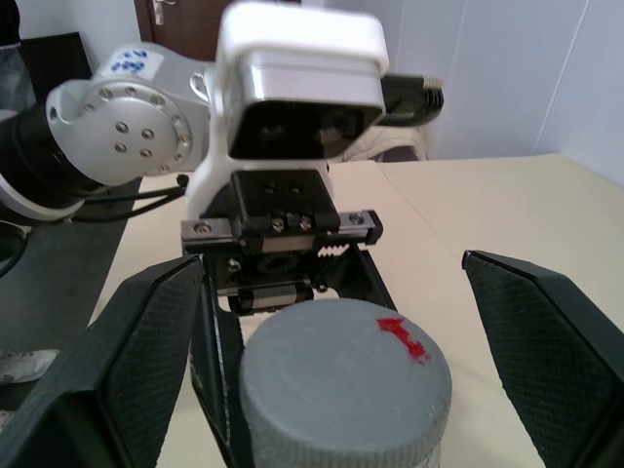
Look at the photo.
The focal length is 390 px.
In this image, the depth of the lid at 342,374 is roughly 0.07 m.
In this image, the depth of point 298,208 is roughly 0.13 m.
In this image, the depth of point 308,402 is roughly 0.07 m.
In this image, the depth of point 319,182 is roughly 0.15 m.
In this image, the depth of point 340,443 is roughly 0.06 m.
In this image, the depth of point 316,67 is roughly 0.10 m.
